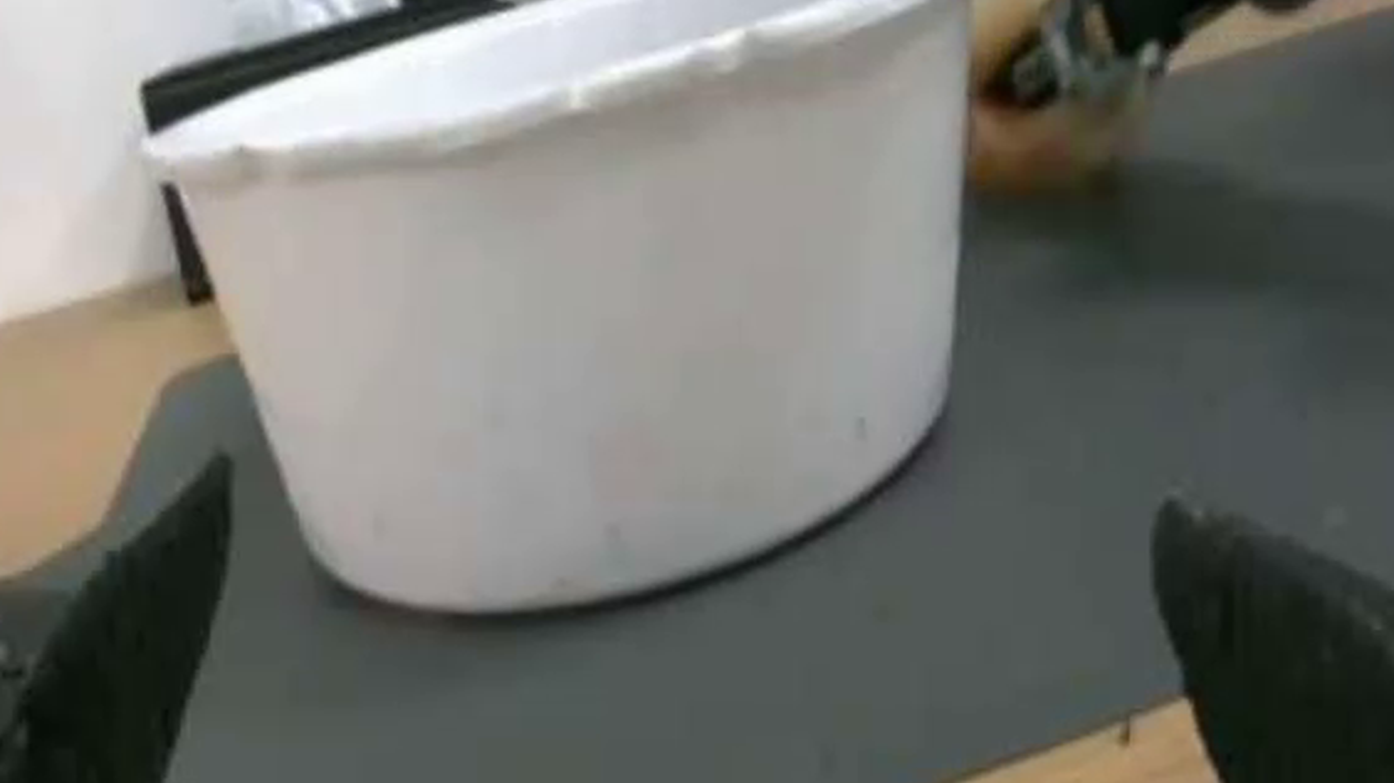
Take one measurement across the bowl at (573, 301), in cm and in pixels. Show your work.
Physical size ≈ 17.7 cm
Endpoints: (255, 398), (963, 184)
Size in the image = √((963 - 255)² + (398 - 184)²) = 740 px
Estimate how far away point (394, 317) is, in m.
0.252
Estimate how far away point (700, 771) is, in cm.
23.3
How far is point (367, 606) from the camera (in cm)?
31.9
